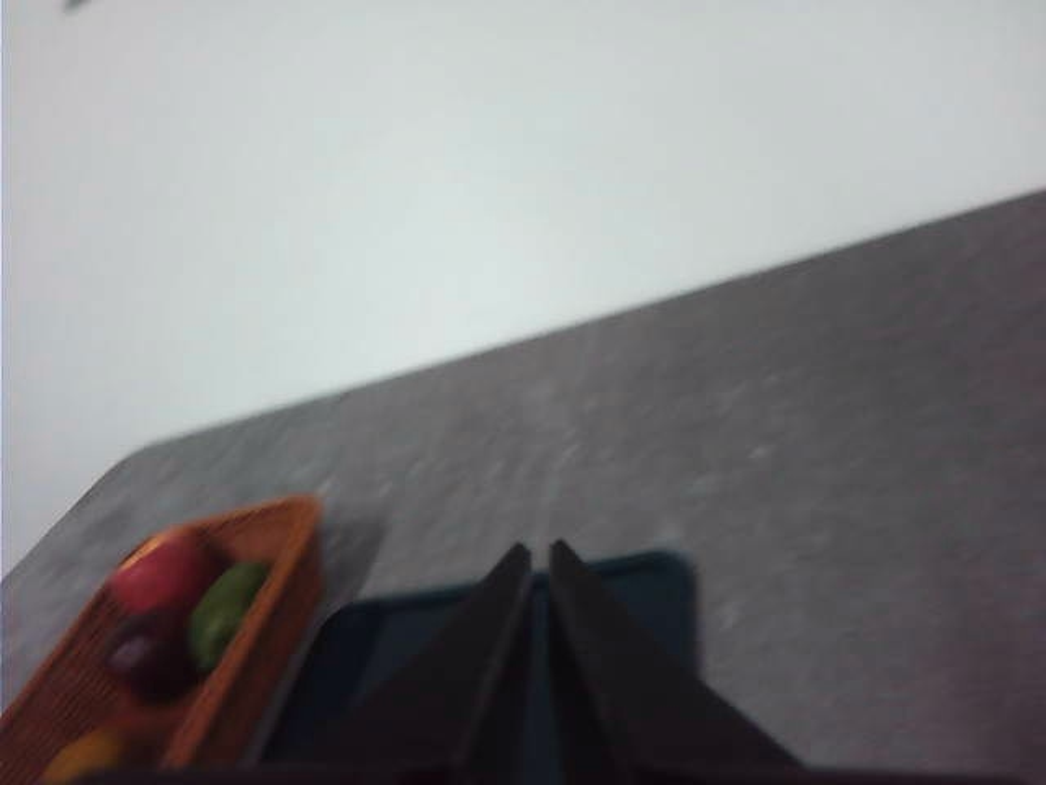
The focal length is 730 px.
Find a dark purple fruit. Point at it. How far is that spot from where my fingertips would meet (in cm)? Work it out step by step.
Where the fingertips would meet: at (542, 567), depth ≈ 12.3 cm
Dark purple fruit: at (147, 654), depth ≈ 49.1 cm
Ahead = object depth - fingertip depth = 49.1 - 12.3 = 36.8 cm
Right of the fingertips ≈ -25.8 cm
Down from the fingertips ≈ 14.6 cm
Total distance = √(ahead² + right² + down²) = √(36.8² + (-25.8)² + 14.6²) = 47.3 cm
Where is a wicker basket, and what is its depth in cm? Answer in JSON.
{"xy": [71, 695], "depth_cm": 51.8}
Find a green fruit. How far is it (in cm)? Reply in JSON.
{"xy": [216, 620], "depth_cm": 49.2}
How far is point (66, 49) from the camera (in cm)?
75.2
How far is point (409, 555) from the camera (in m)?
0.56
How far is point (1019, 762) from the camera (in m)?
0.29
